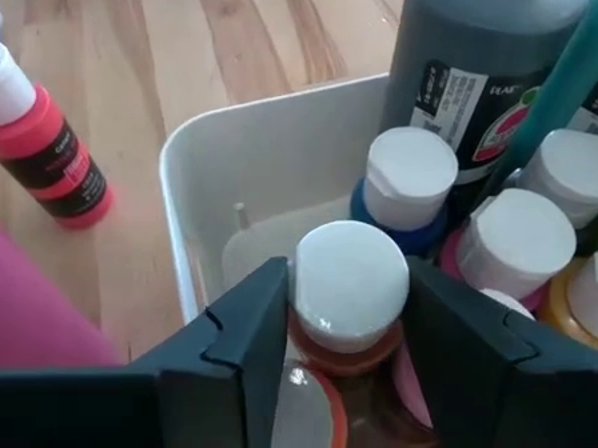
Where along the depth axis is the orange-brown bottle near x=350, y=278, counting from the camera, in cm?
approximately 9.6 centimetres

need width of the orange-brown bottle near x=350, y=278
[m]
approximately 0.023 metres

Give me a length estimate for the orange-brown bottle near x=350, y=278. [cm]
approximately 3.9 centimetres

